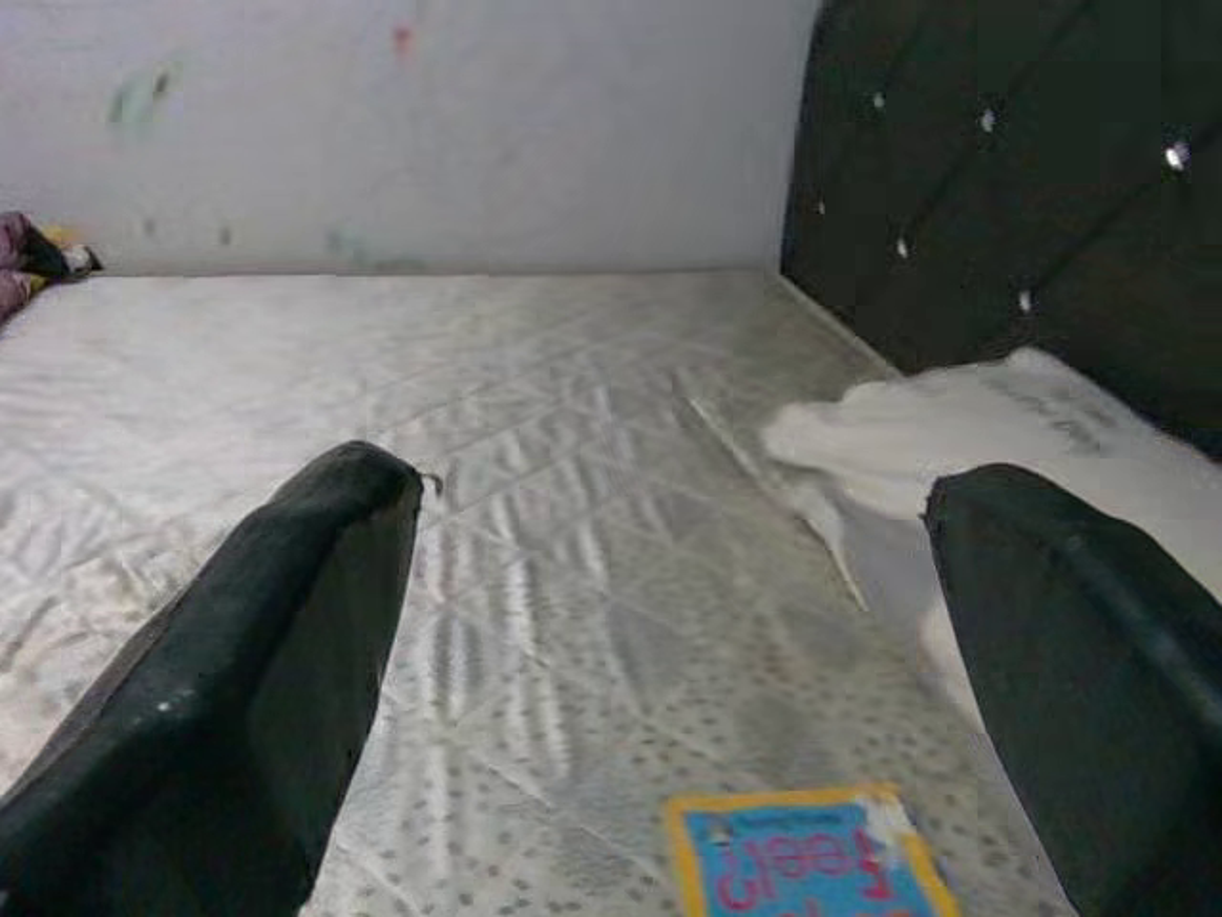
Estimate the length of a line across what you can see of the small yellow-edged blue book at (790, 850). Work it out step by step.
Actual size ~ 16.3 cm
Opposite edges: (669, 850), (928, 850)
Size in pixels = 928 - 669 = 259 px
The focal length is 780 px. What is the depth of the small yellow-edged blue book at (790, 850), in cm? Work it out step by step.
Depth = focal length * actual size / size in pixels = 780 * 16.3 / 259 = 49.1 cm
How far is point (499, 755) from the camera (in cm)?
52.1
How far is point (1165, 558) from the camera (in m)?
0.073
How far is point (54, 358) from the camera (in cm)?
102.6
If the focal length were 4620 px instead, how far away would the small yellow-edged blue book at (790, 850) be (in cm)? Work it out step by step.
Depth = focal length * actual size / size in pixels = 4620 * 16.3 / 259 = 290.8 cm
